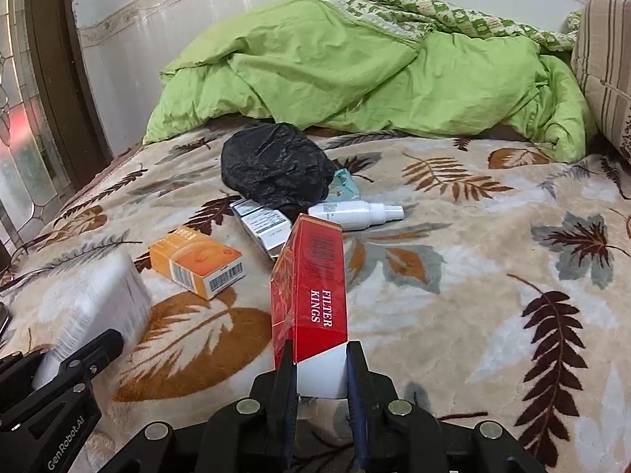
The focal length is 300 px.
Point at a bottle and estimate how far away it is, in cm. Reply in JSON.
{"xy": [355, 214], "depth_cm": 28.8}
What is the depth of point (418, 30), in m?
0.48
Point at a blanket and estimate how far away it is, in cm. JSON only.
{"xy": [544, 284], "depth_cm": 21.1}
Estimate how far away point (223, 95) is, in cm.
51.2
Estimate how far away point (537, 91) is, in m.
0.44
